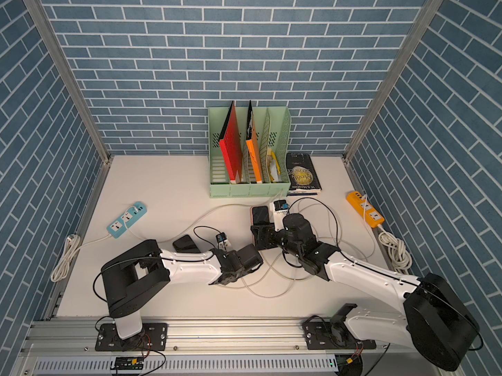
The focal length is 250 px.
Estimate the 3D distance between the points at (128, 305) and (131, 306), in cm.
1.0
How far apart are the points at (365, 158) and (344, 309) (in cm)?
71.7
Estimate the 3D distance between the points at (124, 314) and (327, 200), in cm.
89.3
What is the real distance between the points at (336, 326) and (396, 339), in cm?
16.4
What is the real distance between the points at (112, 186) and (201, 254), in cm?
69.3
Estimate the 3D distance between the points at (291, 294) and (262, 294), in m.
0.092
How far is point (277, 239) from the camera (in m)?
0.753
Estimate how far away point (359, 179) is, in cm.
120.5
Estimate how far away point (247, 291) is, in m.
0.841
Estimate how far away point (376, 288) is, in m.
0.506
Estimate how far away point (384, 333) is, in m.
0.544
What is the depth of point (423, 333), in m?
0.424
